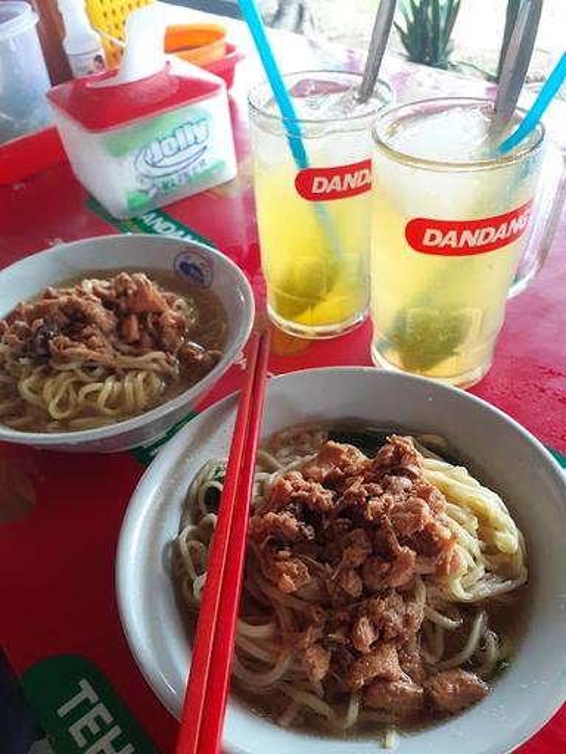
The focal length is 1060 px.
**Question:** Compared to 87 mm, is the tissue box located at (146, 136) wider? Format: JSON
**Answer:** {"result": true}

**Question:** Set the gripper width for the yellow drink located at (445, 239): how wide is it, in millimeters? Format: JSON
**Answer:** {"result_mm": 74}

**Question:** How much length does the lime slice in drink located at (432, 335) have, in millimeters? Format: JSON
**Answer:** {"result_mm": 49}

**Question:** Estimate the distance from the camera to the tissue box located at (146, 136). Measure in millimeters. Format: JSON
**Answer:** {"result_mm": 715}

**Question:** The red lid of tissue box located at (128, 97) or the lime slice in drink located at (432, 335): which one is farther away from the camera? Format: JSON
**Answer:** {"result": "red lid of tissue box"}

